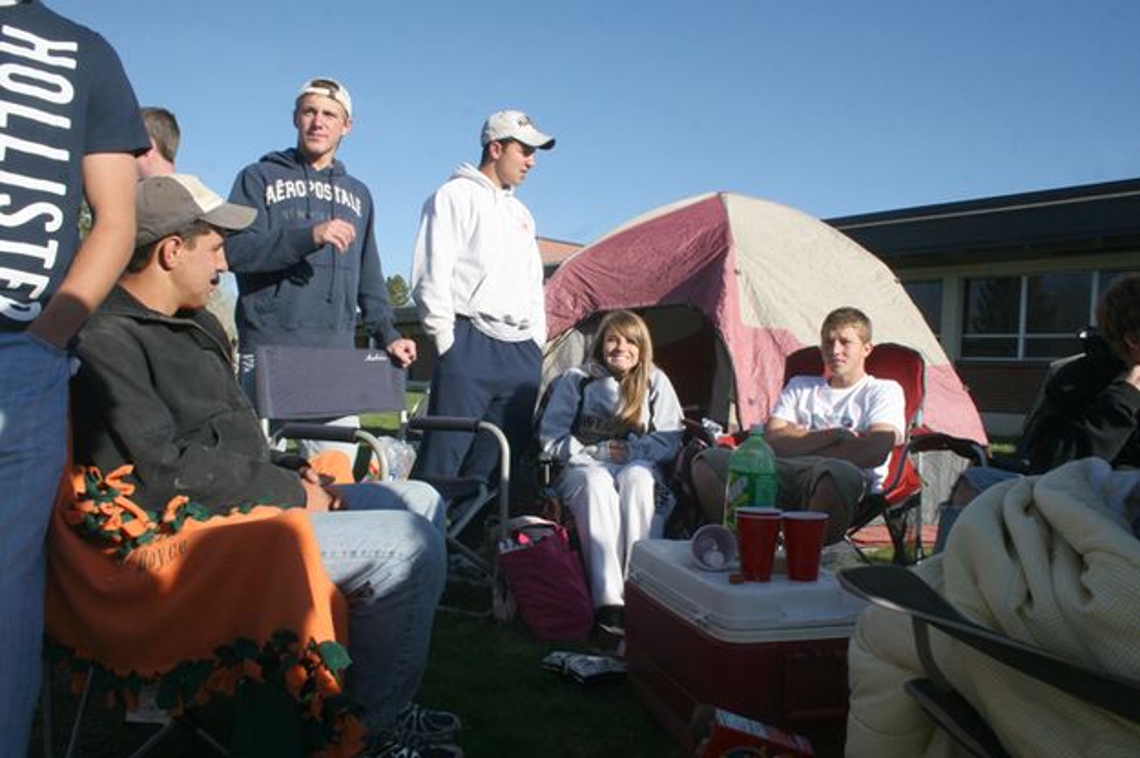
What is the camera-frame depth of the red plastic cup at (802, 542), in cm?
215.8
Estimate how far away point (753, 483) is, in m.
2.775
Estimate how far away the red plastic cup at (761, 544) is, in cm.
212.5
